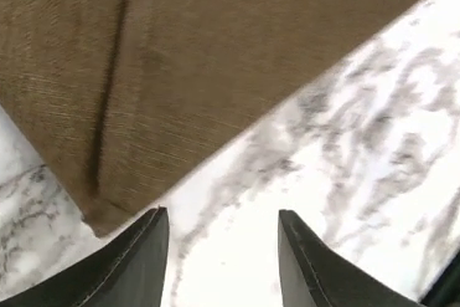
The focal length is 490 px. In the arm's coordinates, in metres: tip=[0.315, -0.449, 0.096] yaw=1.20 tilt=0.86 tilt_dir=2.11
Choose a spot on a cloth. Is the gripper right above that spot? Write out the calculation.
Cloth: at (138, 3)
Spot straight below the gripper: (152, 183)
Error right in the image ≈ 0.000 m
Error up in the image ≈ 0.067 m
Image right, in the arm's axes = (cos(yaw), sin(yaw)) = (cos(1.20), sin(1.20)) = (0.362, 0.932)
Image up, in the arm's axes = (-sin(yaw), cos(yaw)) = (-0.932, 0.362)
Move = error right * image right + error up * image up = 0.000 * (0.362, 0.932) + 0.067 * (-0.932, 0.362) = (-0.062, 0.024) m
New position = tip + move = (0.315, -0.449) + (-0.062, 0.024) = (0.253, -0.425) m
Length of the move = sqrt((-0.062)^2 + 0.024^2) = 0.066 m
Lined up (within 0.02 m)? 0.066 >= 0.02, so no
